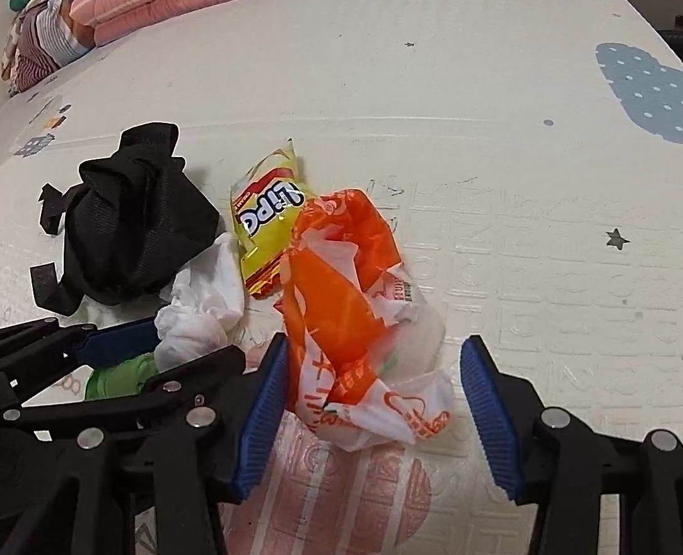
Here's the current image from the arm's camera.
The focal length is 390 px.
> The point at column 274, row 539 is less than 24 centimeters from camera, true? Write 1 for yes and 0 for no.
1
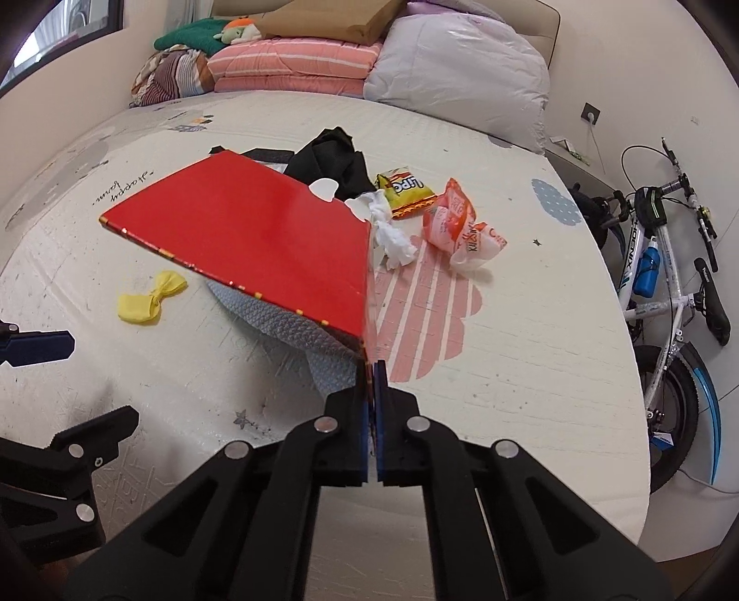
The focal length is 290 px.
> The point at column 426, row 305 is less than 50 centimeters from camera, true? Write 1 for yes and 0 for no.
1
